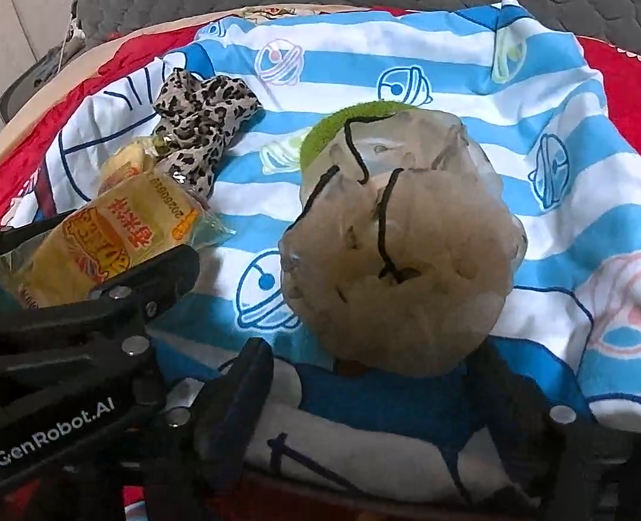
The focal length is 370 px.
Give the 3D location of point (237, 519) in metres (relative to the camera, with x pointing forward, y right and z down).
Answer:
(0.107, -0.034, 0.094)

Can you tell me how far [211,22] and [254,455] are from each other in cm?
46.2

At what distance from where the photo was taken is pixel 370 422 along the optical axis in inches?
4.46

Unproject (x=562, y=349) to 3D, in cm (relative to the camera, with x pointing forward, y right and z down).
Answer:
(10.9, 8.7, 3.4)

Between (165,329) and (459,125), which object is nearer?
(459,125)

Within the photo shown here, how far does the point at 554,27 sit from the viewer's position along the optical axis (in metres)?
0.302

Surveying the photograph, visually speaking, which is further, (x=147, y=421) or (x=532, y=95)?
(x=532, y=95)

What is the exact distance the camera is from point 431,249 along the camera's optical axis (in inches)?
4.01

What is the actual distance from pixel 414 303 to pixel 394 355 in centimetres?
2.0

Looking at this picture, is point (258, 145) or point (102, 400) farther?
point (258, 145)

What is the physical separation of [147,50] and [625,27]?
0.591m

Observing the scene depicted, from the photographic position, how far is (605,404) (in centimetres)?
7.6

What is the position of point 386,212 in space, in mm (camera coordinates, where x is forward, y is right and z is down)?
(105, 19, -14)

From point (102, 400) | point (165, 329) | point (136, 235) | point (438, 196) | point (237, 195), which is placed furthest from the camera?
point (237, 195)

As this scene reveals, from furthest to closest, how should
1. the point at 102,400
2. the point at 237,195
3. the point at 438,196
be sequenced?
the point at 237,195, the point at 438,196, the point at 102,400

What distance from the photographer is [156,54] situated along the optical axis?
0.351m

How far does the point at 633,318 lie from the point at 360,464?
0.304ft

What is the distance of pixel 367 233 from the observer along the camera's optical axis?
0.108 metres

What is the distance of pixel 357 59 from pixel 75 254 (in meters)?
0.193

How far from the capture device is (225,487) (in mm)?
67

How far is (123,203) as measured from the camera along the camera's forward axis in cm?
13.3

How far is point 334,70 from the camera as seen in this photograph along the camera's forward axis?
21.6 cm

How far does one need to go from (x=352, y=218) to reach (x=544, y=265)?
0.296 ft
